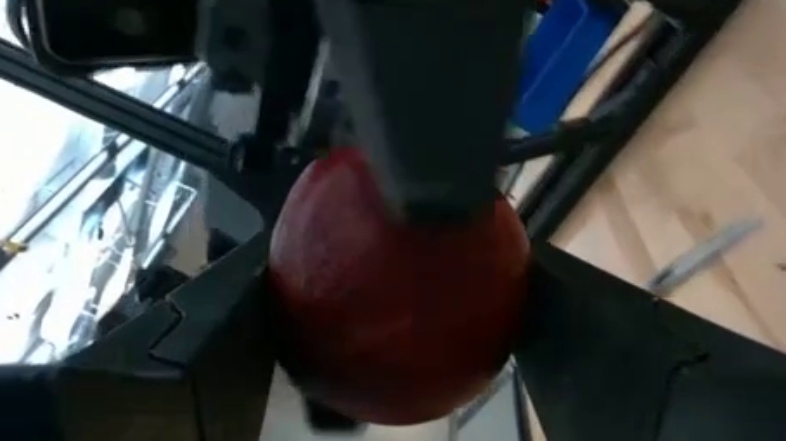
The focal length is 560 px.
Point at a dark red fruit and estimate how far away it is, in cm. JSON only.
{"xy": [400, 293], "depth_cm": 7.7}
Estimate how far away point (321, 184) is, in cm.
8.5
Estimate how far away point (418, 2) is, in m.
0.079
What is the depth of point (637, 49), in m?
0.555
